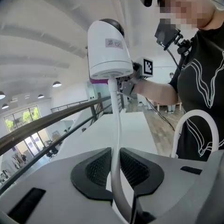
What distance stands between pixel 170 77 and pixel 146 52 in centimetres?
190.7

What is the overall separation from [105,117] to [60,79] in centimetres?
635.4

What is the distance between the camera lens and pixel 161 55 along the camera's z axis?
8.818 ft

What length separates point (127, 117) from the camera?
0.866 m

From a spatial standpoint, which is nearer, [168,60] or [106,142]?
[106,142]

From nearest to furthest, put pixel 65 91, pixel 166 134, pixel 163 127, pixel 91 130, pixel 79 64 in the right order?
pixel 91 130 → pixel 166 134 → pixel 163 127 → pixel 79 64 → pixel 65 91

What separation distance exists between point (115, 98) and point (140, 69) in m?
0.160

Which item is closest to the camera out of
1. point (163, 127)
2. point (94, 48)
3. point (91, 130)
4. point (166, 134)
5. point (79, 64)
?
point (94, 48)

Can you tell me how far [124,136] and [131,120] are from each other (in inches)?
11.83

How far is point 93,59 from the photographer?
9.5 cm

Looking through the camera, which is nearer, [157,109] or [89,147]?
[89,147]

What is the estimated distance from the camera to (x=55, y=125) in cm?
450.0

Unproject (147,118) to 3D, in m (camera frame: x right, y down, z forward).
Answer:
(1.421, 0.245, 2.575)

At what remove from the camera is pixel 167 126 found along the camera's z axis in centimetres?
173.4

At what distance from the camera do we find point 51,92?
555.5cm

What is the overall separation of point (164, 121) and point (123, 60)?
2.658 metres

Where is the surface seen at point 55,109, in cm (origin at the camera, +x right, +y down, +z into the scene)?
(-579.8, -28.4, 613.9)

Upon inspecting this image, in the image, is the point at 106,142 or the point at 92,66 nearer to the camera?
the point at 92,66

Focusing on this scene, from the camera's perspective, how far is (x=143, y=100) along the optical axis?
5.044 metres

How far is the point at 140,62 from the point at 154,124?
2.333m

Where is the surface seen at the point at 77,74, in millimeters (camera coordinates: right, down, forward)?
(-2511, -2746, 4468)

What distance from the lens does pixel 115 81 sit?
11.3 centimetres

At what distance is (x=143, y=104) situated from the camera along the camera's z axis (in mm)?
4641
